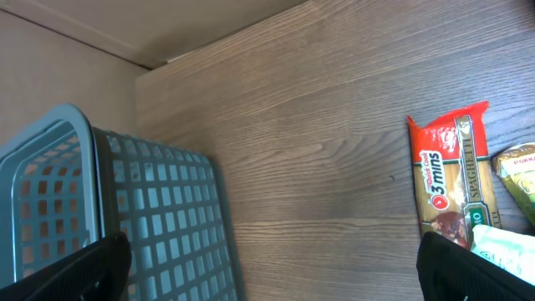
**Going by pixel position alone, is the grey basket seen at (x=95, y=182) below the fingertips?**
no

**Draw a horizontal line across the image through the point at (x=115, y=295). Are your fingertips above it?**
yes

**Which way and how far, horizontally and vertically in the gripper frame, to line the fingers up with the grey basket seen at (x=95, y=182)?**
left by 18.2 cm and down by 8.4 cm

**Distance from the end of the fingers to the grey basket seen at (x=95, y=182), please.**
roughly 26.3 cm

